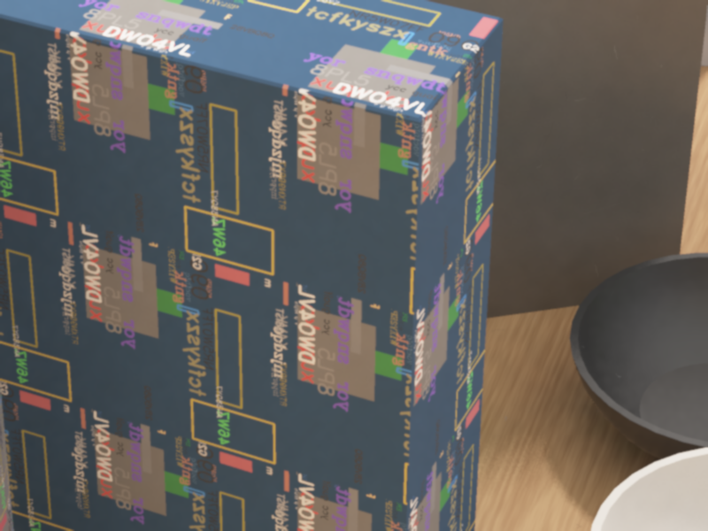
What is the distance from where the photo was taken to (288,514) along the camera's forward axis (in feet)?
2.50

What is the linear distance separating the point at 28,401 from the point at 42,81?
0.12 meters

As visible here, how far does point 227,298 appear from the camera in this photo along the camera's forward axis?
72.4 centimetres

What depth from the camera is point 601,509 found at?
0.80 metres

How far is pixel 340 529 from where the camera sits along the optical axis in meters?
0.76

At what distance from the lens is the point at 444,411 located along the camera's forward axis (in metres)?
0.75

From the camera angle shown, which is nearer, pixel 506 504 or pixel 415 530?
pixel 415 530

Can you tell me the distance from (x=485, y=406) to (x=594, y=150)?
10.5 centimetres

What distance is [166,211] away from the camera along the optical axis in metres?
0.71

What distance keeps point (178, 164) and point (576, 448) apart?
0.25 m

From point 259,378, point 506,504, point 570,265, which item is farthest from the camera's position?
point 570,265

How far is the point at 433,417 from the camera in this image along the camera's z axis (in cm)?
74.1

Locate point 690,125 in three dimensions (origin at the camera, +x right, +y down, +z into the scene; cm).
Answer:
(12.8, -5.3, 92.2)

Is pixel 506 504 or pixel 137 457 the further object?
pixel 506 504

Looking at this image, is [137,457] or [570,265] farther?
[570,265]

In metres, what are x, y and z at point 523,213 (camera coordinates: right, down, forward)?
(0.065, -0.020, 0.927)

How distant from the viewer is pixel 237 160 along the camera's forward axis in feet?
2.27

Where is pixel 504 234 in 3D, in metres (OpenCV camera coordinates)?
(0.058, -0.012, 0.931)

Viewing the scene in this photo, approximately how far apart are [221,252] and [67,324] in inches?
2.76

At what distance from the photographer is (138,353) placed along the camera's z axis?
75.2 cm

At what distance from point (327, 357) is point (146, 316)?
0.06 metres

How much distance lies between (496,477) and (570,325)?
0.10 metres

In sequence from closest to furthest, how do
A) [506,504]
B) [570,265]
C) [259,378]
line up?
[259,378], [506,504], [570,265]
